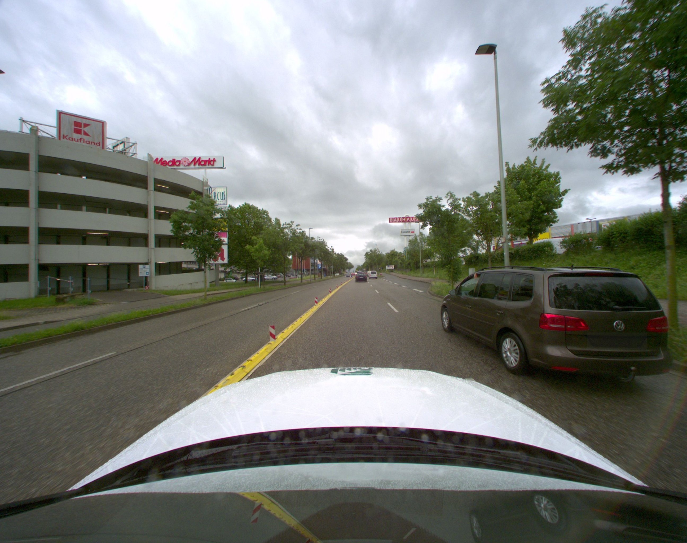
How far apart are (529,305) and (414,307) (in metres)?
7.59

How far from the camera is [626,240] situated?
567 inches

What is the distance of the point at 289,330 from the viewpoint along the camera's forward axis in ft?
21.8

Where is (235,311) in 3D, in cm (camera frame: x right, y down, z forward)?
(-503, 184, 1148)

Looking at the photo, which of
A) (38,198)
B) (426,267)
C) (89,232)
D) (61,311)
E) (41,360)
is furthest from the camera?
(426,267)

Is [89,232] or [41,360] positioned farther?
[89,232]

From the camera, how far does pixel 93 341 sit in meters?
6.93

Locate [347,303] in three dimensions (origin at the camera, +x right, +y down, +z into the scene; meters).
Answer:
(-0.03, 1.60, 12.37)

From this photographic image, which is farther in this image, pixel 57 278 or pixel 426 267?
pixel 426 267

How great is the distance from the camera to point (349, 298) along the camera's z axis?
14964 millimetres

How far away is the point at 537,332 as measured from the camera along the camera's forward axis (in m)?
3.30

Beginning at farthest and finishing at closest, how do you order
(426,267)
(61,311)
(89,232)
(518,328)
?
(426,267), (89,232), (61,311), (518,328)

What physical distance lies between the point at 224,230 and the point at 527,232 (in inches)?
1080

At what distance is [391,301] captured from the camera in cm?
1353

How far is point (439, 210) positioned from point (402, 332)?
1017cm

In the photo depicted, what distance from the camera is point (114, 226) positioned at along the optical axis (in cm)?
2356

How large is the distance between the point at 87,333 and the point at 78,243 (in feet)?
81.8

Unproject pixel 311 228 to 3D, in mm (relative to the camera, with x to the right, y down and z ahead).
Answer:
(-7285, -7956, 50443)

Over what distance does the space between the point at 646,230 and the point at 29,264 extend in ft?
135

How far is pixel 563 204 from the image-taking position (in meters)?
24.0

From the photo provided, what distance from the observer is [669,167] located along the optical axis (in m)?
5.01

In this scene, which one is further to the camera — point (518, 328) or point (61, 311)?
point (61, 311)

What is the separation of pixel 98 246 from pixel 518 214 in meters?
39.7
